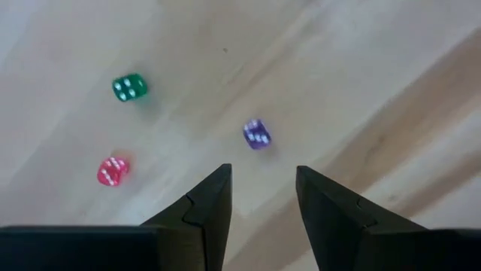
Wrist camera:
> Estimate the left/right move needed to align the gripper with the red die located at (114, 168).
Left: 92 mm.
> Gripper-frame vertical error to the green die located at (129, 86)?
Up: 36 mm.
> How far ahead of your fingertips is the red die located at (114, 168), counting only the way the gripper faces?
42 mm.
> Tell me the along-axis distance from the gripper's tips to the green die located at (129, 86).
41 mm.
> Give me the side offset to the green die located at (129, 86), measured from the fingertips.
Left: 74 mm.
